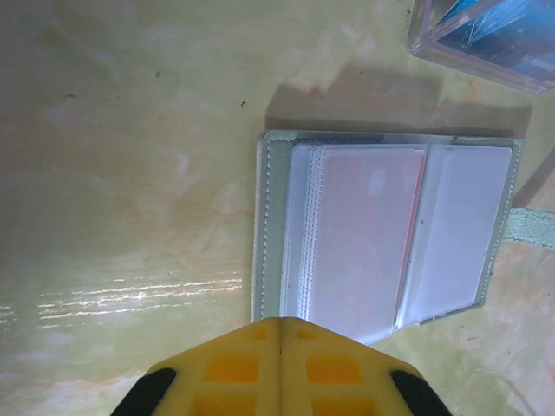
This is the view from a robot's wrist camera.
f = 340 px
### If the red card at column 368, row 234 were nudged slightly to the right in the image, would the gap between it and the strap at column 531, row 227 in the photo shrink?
yes

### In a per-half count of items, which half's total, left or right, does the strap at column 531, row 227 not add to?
left

